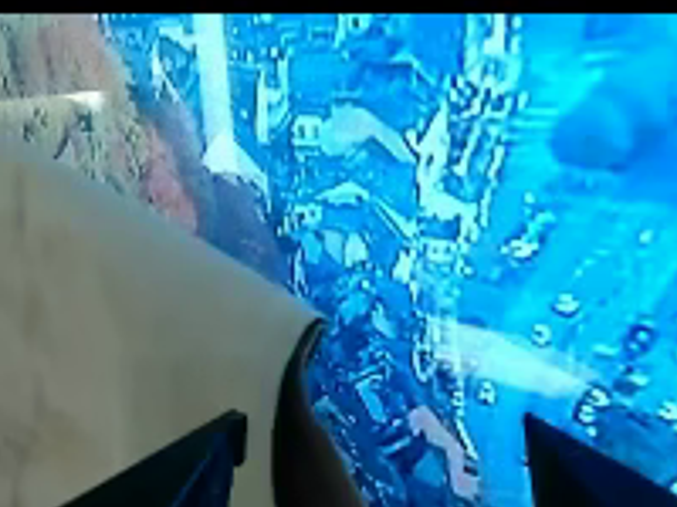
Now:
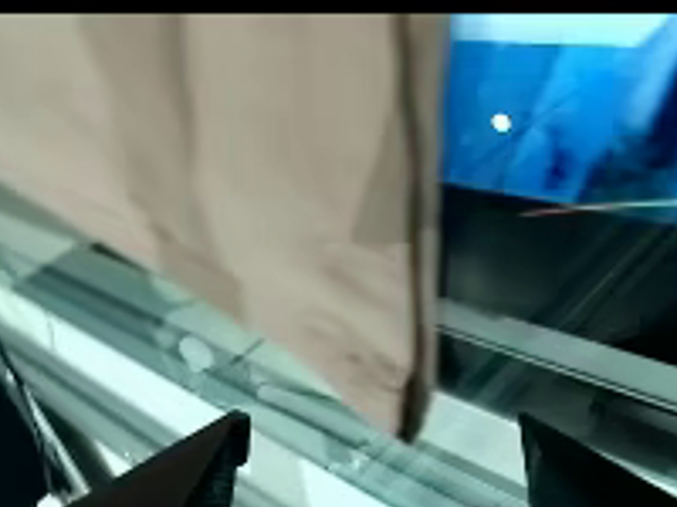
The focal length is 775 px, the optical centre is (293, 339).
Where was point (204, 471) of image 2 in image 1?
on the gripper
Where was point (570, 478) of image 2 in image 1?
on the gripper
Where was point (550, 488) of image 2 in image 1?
on the gripper
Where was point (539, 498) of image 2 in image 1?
on the gripper
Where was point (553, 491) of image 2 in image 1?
on the gripper
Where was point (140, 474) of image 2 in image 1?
on the gripper
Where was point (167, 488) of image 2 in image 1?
on the gripper
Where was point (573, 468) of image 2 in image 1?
on the gripper
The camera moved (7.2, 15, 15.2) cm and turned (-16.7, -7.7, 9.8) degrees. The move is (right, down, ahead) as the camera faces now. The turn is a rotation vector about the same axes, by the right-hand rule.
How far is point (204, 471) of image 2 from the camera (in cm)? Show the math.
In image 1: it moves with the camera, so can't triangulate
Depth ≈ 13.7 cm
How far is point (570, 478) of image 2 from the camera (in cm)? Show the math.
In image 1: it moves with the camera, so can't triangulate
Depth ≈ 13.3 cm
